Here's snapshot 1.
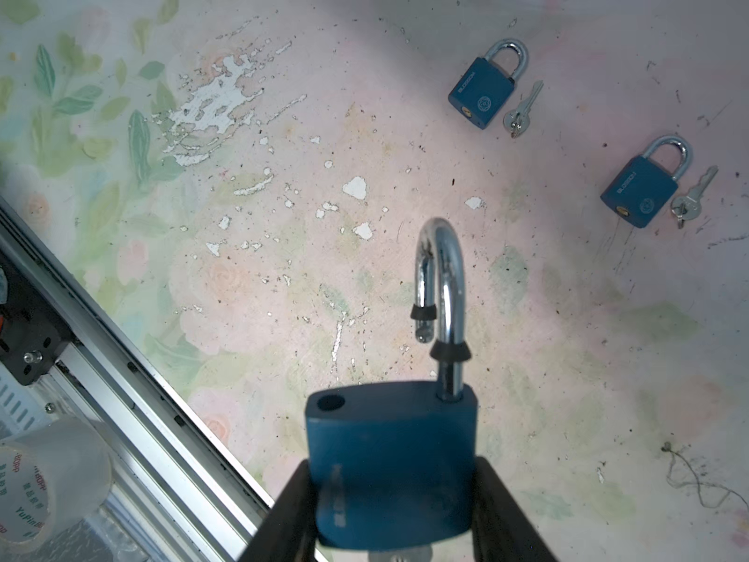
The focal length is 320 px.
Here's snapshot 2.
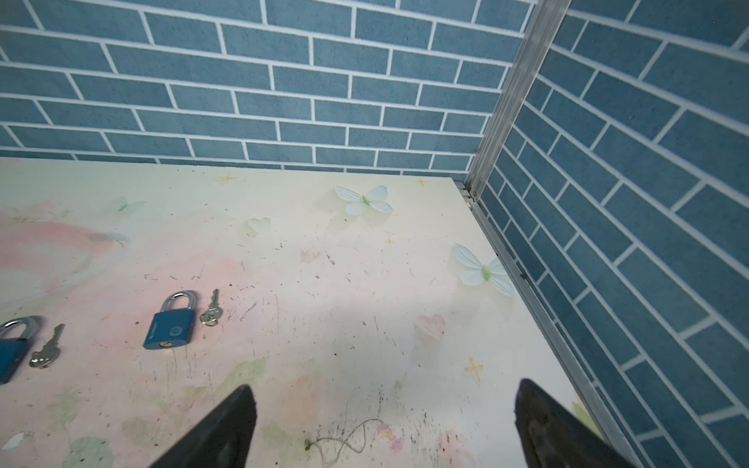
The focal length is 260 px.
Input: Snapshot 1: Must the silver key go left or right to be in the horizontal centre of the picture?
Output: left
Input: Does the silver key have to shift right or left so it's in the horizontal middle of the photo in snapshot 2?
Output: right
